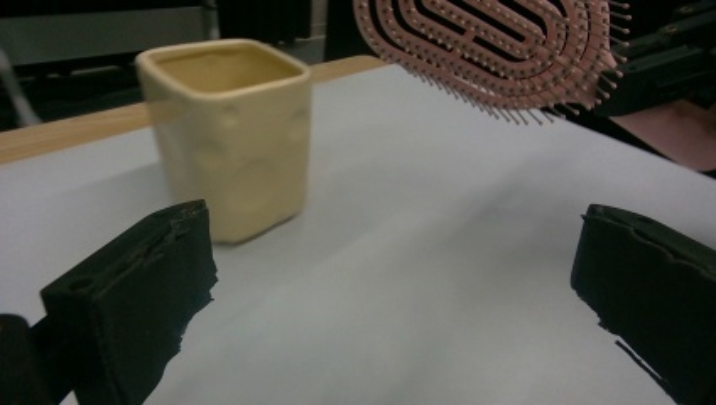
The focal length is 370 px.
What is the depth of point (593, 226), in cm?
8.2
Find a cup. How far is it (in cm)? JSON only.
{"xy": [242, 149], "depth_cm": 20.7}
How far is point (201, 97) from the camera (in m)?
0.181
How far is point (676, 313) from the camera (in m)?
0.065
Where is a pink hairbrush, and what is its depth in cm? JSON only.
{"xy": [515, 54], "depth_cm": 16.8}
